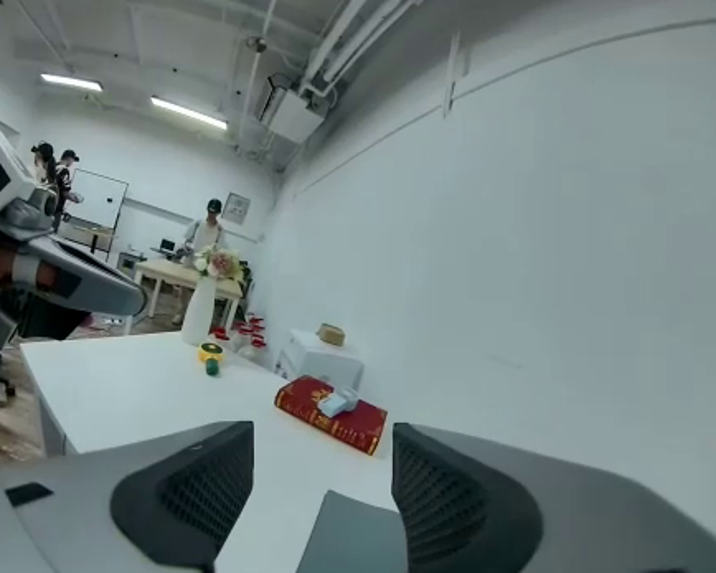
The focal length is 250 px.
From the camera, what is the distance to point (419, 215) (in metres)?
1.089

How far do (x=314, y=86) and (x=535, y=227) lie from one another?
2366 mm

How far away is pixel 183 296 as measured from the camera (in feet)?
9.419

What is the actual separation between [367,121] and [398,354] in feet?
6.500

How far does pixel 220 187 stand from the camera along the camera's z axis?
14.618ft

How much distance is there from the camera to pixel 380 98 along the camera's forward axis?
75.58 inches

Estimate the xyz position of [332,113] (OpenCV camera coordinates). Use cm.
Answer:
(-28.6, -236.3, 305.2)

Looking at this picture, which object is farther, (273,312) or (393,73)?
(273,312)

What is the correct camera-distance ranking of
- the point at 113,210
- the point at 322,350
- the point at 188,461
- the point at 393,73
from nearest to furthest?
1. the point at 188,461
2. the point at 322,350
3. the point at 393,73
4. the point at 113,210

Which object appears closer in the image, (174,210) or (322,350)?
(322,350)

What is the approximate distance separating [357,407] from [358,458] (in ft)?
0.545

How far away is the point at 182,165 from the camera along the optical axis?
3998 mm

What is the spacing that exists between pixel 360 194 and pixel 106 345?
1.589m

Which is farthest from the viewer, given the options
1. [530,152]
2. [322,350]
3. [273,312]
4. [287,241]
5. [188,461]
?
[287,241]

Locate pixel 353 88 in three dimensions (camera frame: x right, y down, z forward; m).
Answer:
(0.016, -2.222, 2.438)

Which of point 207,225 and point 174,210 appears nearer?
point 207,225

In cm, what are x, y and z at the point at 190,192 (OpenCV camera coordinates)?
(-326.4, -194.0, 417.6)

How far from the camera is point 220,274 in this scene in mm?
727

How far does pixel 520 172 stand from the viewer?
28.45 inches

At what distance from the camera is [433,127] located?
46.34 inches

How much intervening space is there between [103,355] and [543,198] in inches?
49.45

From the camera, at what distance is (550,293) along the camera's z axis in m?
0.568

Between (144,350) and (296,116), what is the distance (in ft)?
9.901
